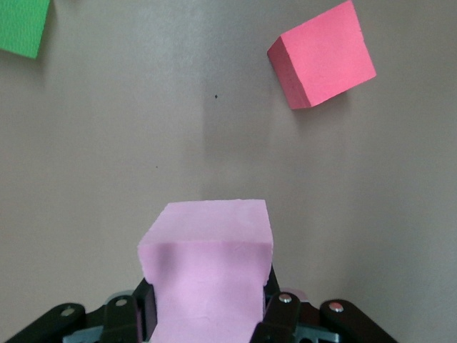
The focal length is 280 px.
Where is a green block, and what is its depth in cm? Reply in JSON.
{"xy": [21, 24], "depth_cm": 22.8}
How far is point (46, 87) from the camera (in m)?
0.262
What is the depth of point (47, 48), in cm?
25.6
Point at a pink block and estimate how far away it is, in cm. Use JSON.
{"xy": [208, 265], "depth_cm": 12.8}
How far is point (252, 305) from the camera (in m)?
0.130
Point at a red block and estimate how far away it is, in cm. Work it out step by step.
Position in the image: (321, 64)
Edge pixels: (278, 79), (363, 37)
Size in pixels = √((363 - 278)² + (79 - 37)²) = 95 px
Real size ≈ 7.7 cm
Depth = focal length · real size / size in pixels = 280 · 7.7 / 95 = 22.7 cm
